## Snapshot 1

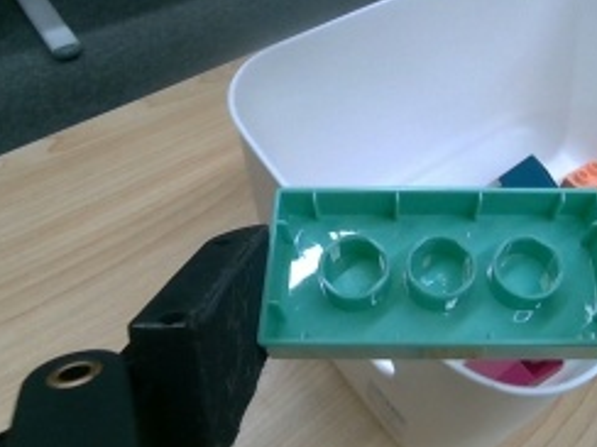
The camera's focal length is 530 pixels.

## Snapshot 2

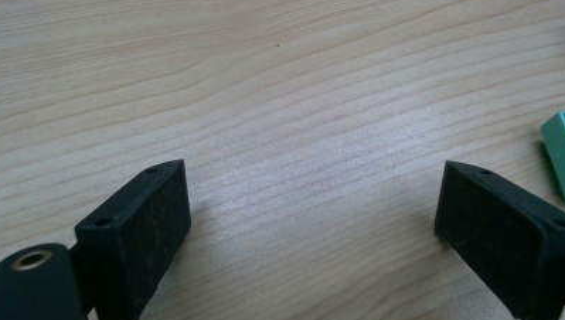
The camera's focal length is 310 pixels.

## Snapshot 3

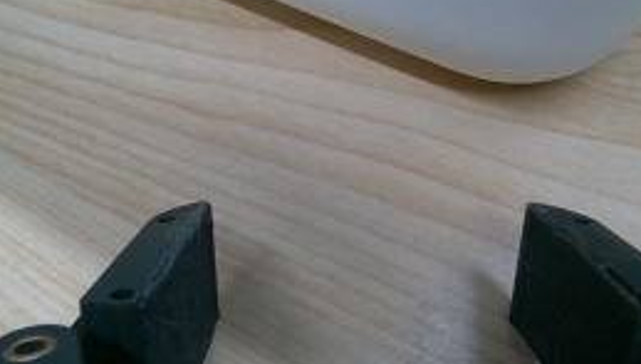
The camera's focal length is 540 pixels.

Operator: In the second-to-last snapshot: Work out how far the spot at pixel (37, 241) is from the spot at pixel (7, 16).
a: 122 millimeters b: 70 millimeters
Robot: a
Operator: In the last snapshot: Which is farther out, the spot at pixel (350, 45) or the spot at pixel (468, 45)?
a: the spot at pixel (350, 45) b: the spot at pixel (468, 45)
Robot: a
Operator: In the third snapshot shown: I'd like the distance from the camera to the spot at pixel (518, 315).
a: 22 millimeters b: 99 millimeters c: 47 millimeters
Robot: b
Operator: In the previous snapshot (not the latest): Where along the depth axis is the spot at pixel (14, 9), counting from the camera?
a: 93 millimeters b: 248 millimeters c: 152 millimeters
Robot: c
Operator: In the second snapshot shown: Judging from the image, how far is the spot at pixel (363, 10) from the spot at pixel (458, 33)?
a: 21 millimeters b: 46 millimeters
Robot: b
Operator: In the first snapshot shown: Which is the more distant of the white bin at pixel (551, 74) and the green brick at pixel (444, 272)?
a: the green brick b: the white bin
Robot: b
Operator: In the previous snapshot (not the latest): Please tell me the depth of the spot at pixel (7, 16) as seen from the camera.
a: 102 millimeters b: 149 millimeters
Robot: b
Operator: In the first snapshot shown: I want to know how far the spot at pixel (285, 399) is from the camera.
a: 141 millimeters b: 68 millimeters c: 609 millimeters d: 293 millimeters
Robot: d
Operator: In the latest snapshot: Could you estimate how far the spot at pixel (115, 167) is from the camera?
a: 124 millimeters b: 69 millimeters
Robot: a
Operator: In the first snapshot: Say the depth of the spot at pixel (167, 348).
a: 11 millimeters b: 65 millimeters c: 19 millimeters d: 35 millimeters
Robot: b
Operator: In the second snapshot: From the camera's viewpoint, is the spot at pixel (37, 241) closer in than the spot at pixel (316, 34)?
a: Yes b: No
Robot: a
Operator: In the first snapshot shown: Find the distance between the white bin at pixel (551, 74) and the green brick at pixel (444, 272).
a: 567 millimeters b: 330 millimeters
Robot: b
